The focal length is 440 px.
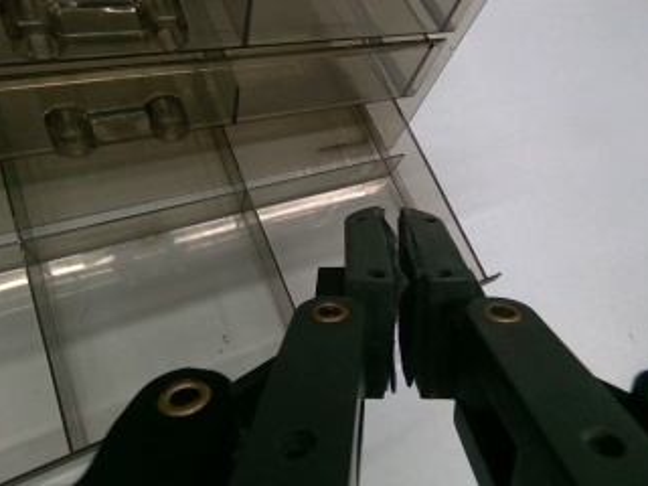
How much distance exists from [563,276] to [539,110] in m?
0.112

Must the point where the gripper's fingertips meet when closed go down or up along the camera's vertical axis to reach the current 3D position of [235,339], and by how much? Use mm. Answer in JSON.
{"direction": "down", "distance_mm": 27}

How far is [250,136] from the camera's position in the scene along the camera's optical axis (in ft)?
0.651

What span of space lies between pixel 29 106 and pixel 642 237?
0.291 m

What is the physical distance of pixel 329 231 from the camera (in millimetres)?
190

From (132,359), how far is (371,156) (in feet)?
0.436

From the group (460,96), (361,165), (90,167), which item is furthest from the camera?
(460,96)

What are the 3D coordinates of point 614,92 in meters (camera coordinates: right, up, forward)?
(0.208, 0.108, 0.297)

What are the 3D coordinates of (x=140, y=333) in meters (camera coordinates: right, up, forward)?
(-0.062, -0.031, 0.155)

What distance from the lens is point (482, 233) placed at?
21.1 centimetres

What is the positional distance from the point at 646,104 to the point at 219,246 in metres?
0.322

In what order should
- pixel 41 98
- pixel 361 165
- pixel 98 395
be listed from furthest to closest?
1. pixel 361 165
2. pixel 98 395
3. pixel 41 98

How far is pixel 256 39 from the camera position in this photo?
124 mm

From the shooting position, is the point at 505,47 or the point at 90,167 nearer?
the point at 90,167

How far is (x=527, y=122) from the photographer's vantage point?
255 mm

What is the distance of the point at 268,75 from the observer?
139 mm

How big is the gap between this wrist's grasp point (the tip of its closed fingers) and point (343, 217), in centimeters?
8.5

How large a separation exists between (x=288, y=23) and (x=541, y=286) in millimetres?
166

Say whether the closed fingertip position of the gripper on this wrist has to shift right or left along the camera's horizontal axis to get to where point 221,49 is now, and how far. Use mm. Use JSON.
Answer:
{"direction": "left", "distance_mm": 47}

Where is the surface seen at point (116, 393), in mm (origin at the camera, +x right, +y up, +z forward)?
(-66, -48, 146)

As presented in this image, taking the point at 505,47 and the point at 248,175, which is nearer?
the point at 248,175

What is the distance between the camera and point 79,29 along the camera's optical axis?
0.097 m

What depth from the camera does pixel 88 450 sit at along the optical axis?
13.6cm

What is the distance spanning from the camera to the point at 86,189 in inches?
6.71

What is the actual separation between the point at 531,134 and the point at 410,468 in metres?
0.197

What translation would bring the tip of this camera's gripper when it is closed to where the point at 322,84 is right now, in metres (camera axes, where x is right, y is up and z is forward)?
(-0.019, 0.063, 0.041)

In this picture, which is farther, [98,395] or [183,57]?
[98,395]
